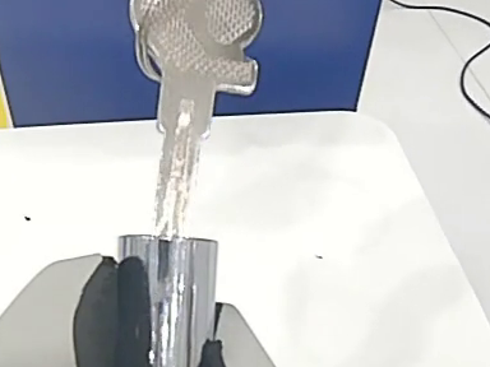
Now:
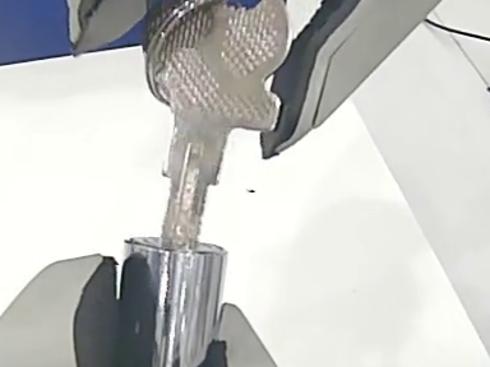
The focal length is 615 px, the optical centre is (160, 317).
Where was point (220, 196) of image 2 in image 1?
[288, 259]
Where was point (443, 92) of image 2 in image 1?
out of view
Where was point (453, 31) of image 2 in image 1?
out of view
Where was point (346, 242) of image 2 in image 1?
[407, 313]
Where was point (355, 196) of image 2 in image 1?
[418, 271]
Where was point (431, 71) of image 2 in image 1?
out of view
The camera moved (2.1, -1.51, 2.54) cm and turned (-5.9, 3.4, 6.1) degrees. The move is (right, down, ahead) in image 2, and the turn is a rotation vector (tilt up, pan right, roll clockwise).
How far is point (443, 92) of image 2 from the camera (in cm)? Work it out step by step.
In image 1: out of view, so can't triangulate
Estimated depth ≈ 143.9 cm
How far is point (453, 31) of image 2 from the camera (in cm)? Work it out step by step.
In image 1: out of view, so can't triangulate
Estimated depth ≈ 156.9 cm
